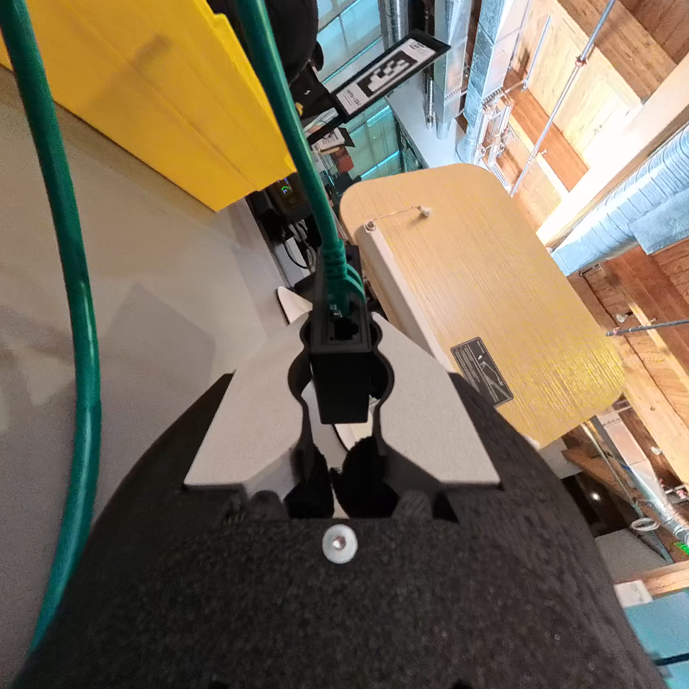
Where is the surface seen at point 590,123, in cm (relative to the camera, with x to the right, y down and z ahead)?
(263.4, -236.1, 309.5)

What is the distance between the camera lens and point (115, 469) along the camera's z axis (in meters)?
0.109

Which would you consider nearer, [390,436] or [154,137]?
[390,436]

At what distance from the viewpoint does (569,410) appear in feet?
0.977

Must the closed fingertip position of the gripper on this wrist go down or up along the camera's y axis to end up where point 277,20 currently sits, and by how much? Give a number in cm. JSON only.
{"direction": "up", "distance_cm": 89.3}

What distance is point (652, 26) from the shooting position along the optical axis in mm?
2215

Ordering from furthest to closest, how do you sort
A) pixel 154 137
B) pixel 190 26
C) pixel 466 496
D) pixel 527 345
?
1. pixel 527 345
2. pixel 154 137
3. pixel 190 26
4. pixel 466 496

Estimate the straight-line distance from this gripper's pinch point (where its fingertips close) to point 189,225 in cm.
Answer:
18.2

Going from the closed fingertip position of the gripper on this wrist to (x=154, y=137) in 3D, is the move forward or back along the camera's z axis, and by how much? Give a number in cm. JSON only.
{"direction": "forward", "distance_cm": 5.7}

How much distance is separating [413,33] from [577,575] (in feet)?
4.203

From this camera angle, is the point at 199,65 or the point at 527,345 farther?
the point at 527,345

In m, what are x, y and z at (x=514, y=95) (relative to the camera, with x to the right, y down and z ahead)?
(2.161, -3.158, 3.668)

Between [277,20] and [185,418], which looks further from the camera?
[277,20]

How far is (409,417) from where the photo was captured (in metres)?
0.078

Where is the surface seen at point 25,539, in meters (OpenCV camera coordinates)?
(-0.089, 0.055, 0.081)

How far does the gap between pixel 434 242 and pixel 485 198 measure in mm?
111

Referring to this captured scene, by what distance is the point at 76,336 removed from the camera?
102 mm

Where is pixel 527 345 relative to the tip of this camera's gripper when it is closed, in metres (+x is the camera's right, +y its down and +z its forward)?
(0.199, 0.016, 0.160)

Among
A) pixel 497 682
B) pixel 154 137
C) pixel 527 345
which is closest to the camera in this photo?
pixel 497 682

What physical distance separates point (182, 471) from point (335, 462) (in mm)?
231

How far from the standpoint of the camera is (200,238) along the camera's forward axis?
0.253 meters

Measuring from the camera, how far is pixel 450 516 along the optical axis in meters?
0.061

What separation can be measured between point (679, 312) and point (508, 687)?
15.465ft

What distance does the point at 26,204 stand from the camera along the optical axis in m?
0.127

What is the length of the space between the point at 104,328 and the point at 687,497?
260.18 inches

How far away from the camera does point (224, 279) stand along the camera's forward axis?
0.836 feet

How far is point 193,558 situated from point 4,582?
0.073 meters
